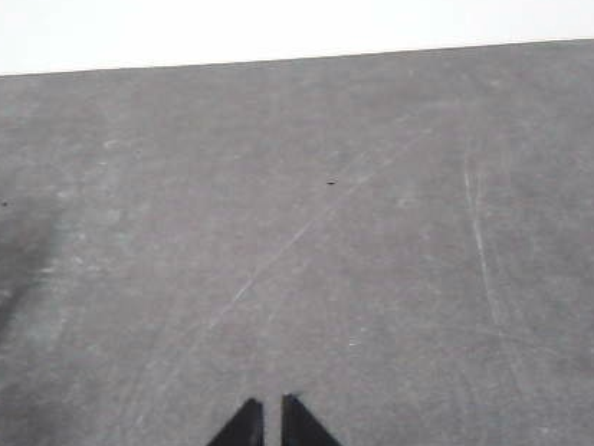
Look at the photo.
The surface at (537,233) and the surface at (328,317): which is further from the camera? surface at (537,233)
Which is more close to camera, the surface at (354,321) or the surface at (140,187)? surface at (354,321)
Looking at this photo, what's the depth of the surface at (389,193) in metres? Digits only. 0.437
